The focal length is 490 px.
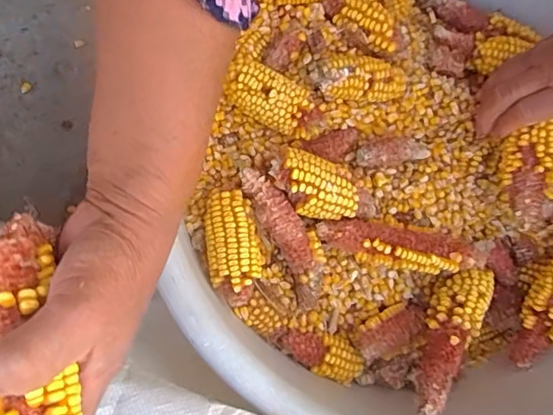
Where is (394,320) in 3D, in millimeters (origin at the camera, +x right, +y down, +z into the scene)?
(100, 98, 432)

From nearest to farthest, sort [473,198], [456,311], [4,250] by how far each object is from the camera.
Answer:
1. [4,250]
2. [456,311]
3. [473,198]

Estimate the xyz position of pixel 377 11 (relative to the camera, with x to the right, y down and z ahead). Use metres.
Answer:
(0.086, -0.169, 0.438)

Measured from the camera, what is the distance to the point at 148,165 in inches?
9.12

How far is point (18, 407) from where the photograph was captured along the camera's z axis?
0.664 feet

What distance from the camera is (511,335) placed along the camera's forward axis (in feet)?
1.627

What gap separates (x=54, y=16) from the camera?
52.2 centimetres

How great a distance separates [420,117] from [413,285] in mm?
160

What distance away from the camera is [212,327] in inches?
13.25

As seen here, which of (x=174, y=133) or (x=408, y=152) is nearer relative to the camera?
(x=174, y=133)

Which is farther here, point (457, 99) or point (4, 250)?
point (457, 99)

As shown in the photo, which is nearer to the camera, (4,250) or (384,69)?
(4,250)

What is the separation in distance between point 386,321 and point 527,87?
8.75 inches

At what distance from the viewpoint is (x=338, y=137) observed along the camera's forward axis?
448 mm

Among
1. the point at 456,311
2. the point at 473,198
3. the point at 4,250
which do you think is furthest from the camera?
the point at 473,198

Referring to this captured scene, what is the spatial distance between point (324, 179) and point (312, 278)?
0.082 metres

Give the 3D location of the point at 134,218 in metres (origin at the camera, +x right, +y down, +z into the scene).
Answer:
(-0.068, 0.005, 0.230)

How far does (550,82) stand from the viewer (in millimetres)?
410

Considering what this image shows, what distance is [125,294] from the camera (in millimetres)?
218

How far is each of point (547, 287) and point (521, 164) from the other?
108mm

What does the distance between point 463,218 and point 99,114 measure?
0.347 meters

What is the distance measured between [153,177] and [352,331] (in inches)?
11.07

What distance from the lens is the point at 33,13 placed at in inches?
20.48
